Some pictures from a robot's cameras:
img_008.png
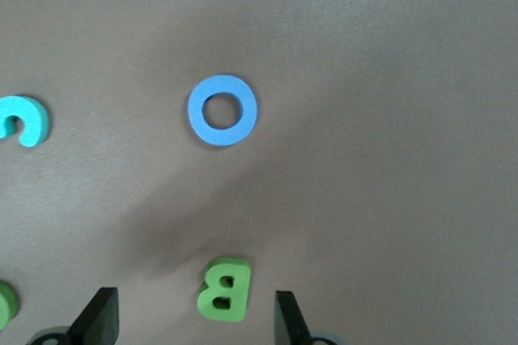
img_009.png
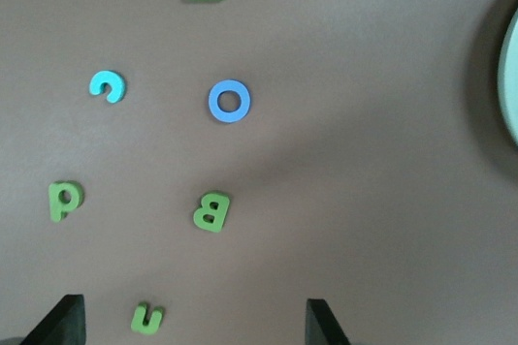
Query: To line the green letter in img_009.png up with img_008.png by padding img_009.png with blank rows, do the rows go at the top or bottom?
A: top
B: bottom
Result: A
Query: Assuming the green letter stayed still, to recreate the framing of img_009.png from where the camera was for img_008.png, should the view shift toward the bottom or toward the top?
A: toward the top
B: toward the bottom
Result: B
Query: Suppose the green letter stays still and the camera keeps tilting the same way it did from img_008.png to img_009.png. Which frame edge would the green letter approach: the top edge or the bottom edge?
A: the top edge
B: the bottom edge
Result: A
